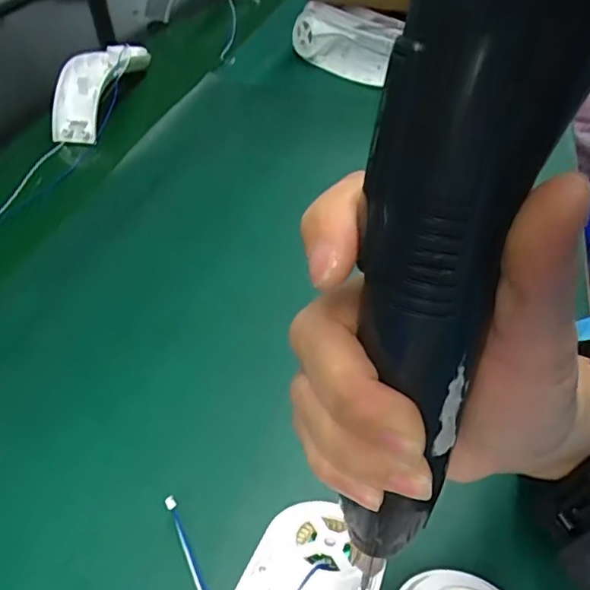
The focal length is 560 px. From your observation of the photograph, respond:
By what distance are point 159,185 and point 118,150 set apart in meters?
0.297

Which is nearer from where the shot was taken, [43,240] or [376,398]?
[376,398]

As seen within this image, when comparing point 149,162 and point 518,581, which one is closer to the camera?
point 518,581

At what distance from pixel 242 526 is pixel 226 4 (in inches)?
26.39

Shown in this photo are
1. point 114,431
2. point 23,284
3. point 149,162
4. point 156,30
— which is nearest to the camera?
point 114,431

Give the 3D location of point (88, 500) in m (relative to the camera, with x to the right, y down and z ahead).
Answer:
(-0.101, 0.101, 0.273)

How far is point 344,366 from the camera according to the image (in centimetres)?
14.5

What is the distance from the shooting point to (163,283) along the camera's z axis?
0.394m

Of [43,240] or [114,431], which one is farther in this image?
[43,240]

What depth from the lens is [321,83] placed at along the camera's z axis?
60.8 cm

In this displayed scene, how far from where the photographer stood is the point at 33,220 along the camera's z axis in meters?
0.453

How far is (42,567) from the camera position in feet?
0.840

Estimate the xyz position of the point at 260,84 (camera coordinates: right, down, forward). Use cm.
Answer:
(-3.6, -22.0, 58.1)

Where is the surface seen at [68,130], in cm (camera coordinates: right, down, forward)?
(-21.0, -15.3, 51.5)

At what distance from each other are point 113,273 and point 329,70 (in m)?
0.349

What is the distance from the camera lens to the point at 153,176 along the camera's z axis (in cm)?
48.3

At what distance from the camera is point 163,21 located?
2.336 ft

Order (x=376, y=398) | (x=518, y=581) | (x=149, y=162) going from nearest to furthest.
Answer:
(x=376, y=398) < (x=518, y=581) < (x=149, y=162)

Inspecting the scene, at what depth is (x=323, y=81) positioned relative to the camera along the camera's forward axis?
0.608 meters

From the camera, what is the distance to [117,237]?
426 millimetres

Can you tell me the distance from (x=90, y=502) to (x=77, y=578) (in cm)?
3.3

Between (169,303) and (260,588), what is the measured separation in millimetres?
208

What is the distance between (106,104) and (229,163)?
14.2 cm
